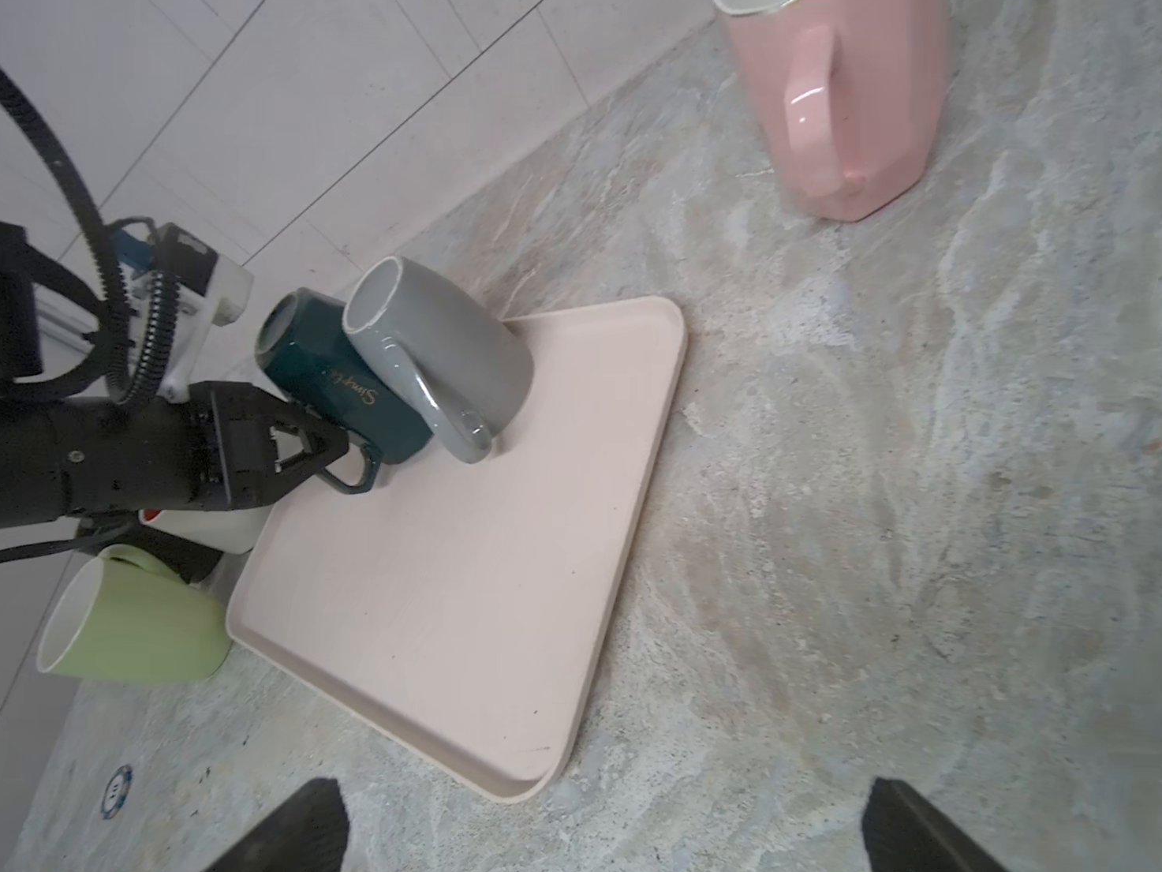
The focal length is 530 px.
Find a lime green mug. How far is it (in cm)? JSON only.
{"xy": [131, 626], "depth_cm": 40.0}
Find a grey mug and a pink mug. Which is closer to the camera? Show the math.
Grey mug: at (435, 346), depth ~ 31.5 cm
Pink mug: at (841, 61), depth ~ 19.8 cm
Comparison: 19.8 < 31.5
Closer: pink mug
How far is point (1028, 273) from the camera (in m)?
0.222
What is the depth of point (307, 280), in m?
0.673
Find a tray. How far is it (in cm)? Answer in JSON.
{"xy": [431, 593], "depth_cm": 34.5}
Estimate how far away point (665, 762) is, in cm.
22.8
